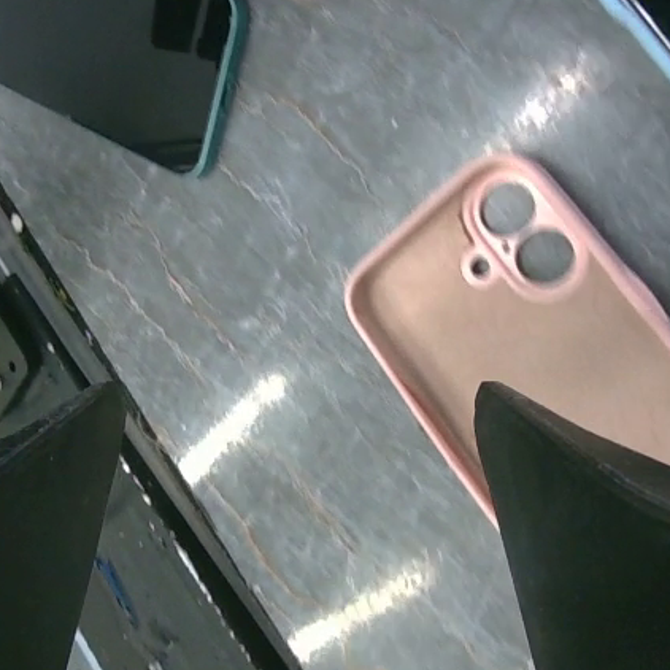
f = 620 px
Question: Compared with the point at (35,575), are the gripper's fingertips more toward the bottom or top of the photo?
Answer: Top

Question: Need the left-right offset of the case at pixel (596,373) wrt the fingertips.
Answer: 9 centimetres right

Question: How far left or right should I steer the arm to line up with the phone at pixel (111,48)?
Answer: 8 centimetres left

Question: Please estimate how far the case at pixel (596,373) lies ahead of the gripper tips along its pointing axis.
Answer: Approx. 2 centimetres

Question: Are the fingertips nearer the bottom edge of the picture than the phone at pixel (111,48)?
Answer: Yes

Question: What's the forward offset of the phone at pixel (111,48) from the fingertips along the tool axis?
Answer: Approx. 17 centimetres

